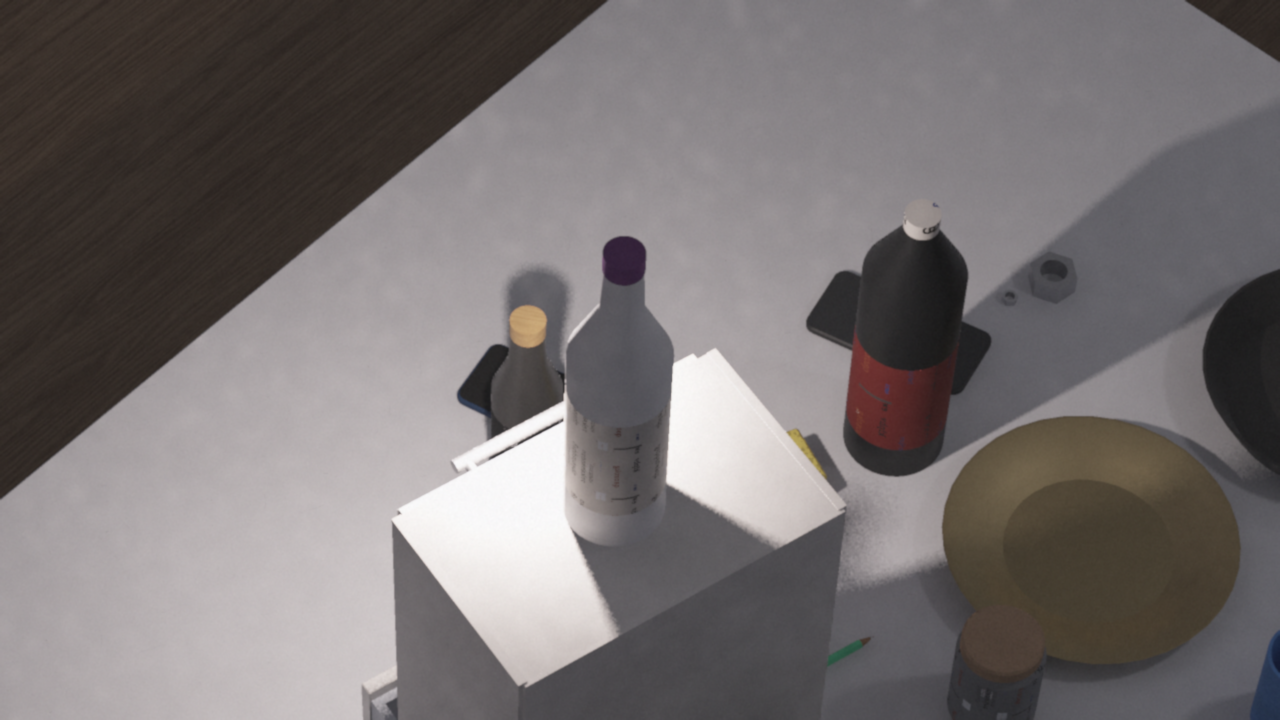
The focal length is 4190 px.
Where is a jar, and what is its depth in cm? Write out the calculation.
Position in the image: (997, 666)
Edges: (954, 658), (1042, 672)
Size in the image = sqrt((1042 - 954)^2 + (672 - 658)^2) = 89 px
Real size: about 7.2 cm
Depth = focal length * real size / size in the image = 4190 * 7.2 / 89 = 339.0 cm
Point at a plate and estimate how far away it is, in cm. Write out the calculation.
Position in the image: (1093, 537)
Edges: (969, 460), (1216, 615)
Size in the image = sqrt((1216 - 969)^2 + (615 - 460)^2) = 292 px
Real size: about 25.3 cm
Depth = focal length * real size / size in the image = 4190 * 25.3 / 292 = 363.0 cm
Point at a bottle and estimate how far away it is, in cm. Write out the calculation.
Position in the image: (905, 346)
Edges: (854, 331), (957, 344)
Size in the image = sqrt((957 - 854)^2 + (344 - 331)^2) = 104 px
Real size: about 8.7 cm
Depth = focal length * real size / size in the image = 4190 * 8.7 / 104 = 350.5 cm
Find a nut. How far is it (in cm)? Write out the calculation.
Position in the image: (1050, 287)
Edges: (1029, 269), (1075, 285)
Size in the image = sqrt((1075 - 1029)^2 + (285 - 269)^2) = 49 px
Real size: about 4.3 cm
Depth = focal length * real size / size in the image = 4190 * 4.3 / 49 = 367.7 cm
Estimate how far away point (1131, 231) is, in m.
3.788
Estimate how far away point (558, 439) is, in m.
3.118
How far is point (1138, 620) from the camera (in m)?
3.532
